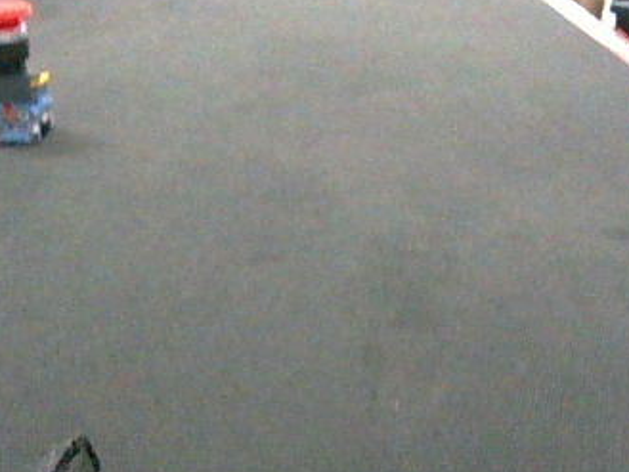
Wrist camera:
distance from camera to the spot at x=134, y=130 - 497 mm
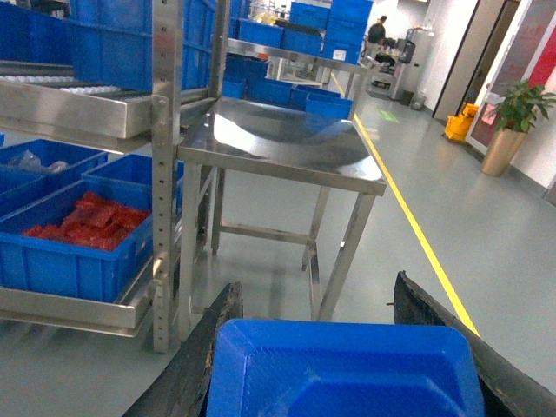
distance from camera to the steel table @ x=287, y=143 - 1054 mm
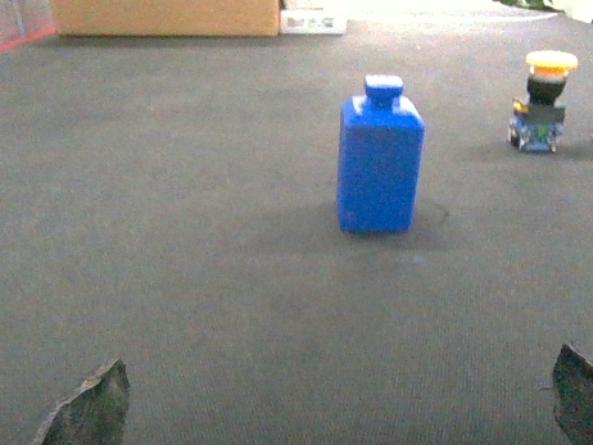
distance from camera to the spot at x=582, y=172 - 424 mm
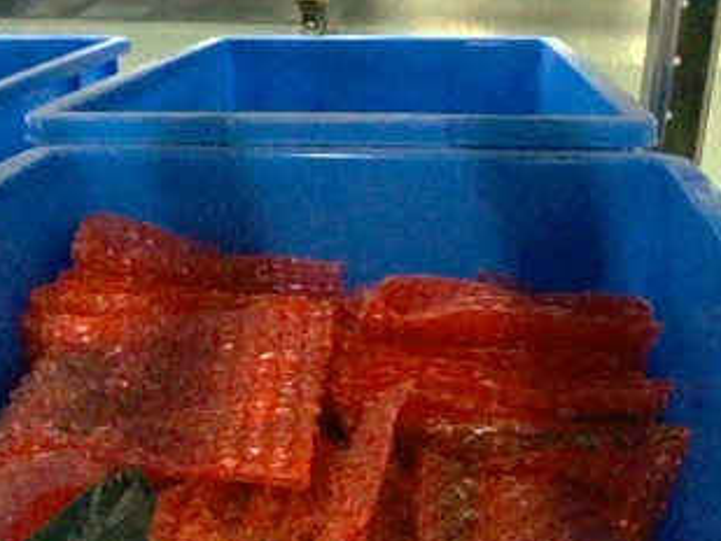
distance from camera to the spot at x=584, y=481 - 393 mm
